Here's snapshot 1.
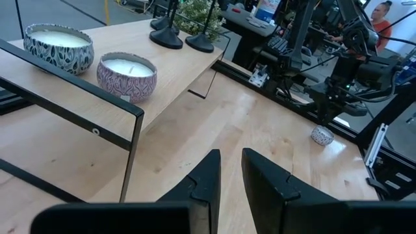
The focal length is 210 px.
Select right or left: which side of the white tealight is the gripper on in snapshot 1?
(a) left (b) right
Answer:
(b)
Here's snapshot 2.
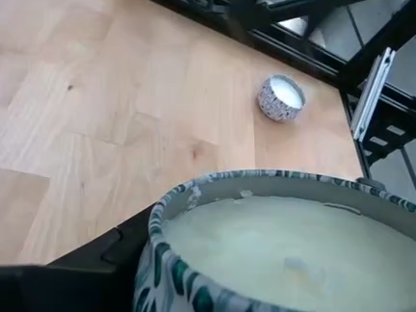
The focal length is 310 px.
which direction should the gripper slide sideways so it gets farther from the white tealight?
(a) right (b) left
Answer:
(b)
